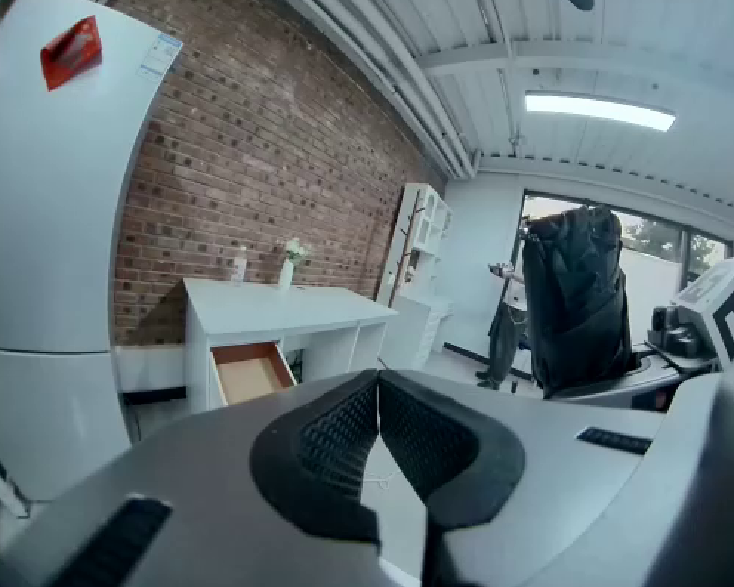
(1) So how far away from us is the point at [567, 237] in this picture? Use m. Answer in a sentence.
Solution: The range from the camera to the point at [567, 237] is 0.117m.
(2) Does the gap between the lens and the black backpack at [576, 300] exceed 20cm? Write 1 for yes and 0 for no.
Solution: 0
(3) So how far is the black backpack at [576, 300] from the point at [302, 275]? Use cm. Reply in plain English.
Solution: Straight-line distance, the black backpack at [576, 300] to the point at [302, 275]: 163.9cm.
